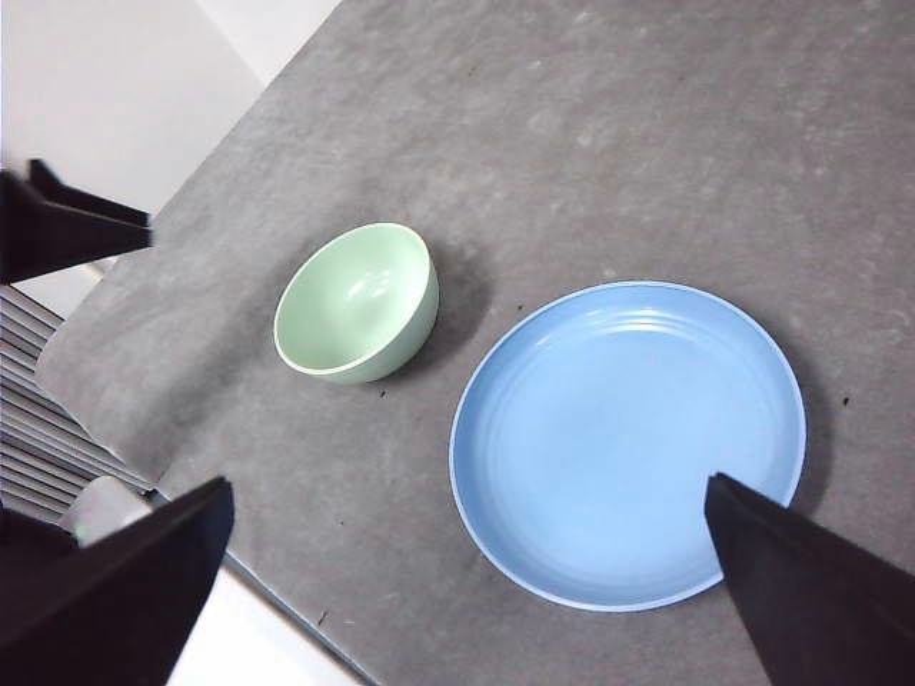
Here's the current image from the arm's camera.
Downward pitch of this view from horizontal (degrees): 48
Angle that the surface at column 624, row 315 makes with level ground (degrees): 34
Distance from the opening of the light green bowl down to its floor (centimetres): 5.0
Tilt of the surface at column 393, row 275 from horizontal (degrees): 47
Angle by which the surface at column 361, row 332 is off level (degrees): 0
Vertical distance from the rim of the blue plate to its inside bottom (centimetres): 2.1
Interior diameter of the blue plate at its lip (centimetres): 18.7
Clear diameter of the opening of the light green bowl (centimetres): 13.4
